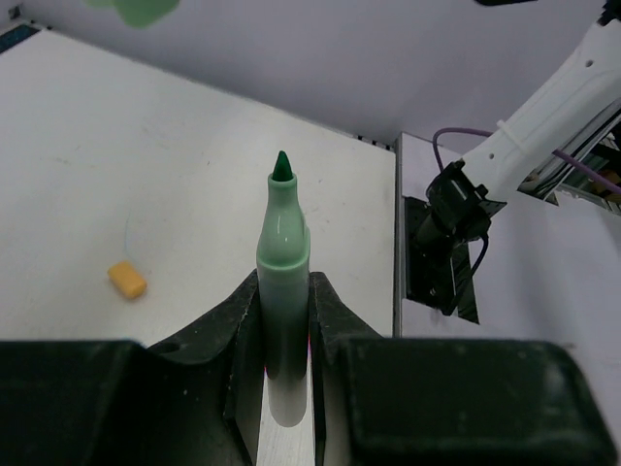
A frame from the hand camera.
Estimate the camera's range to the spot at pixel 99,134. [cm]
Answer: about 53.7 cm
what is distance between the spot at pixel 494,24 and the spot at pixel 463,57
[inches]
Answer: about 2.5 in
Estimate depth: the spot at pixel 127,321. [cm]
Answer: about 38.9 cm
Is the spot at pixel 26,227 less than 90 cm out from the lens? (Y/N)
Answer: Y
